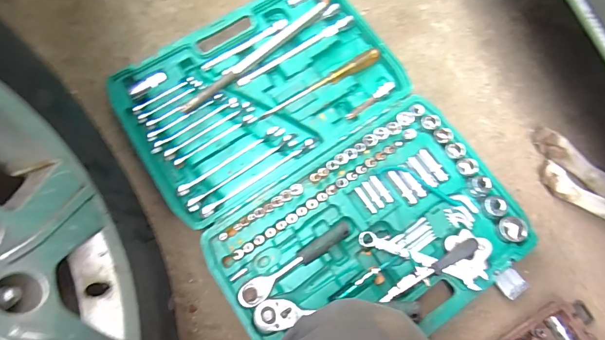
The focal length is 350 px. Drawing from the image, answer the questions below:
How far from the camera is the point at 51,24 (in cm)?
73.5

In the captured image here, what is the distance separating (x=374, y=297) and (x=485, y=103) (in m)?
0.423

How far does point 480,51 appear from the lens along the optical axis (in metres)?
0.664

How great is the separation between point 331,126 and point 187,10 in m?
0.394

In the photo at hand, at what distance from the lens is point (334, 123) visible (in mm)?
607

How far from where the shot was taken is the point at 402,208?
550mm

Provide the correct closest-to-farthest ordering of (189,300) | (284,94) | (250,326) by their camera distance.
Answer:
(250,326), (189,300), (284,94)

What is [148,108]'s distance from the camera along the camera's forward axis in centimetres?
64.2

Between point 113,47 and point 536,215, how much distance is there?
0.852 m

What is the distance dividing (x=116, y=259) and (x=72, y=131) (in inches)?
6.83

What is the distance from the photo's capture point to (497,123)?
62.8cm

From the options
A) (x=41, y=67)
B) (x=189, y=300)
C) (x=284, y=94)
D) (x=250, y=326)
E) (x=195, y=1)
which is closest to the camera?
(x=41, y=67)

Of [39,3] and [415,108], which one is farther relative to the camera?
[39,3]

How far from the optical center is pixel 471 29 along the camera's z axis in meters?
0.678

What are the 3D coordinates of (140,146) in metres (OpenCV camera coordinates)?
(-0.269, -0.039, 0.611)

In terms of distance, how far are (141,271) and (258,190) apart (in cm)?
19.9

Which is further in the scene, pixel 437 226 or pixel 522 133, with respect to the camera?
pixel 522 133

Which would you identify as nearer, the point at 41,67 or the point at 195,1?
the point at 41,67

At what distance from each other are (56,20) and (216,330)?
673 millimetres

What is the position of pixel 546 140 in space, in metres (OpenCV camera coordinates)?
(0.441, -0.053, 0.591)

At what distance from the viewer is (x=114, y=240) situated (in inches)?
19.19

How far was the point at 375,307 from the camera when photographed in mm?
290

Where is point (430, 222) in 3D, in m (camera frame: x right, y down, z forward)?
(0.207, 0.084, 0.539)
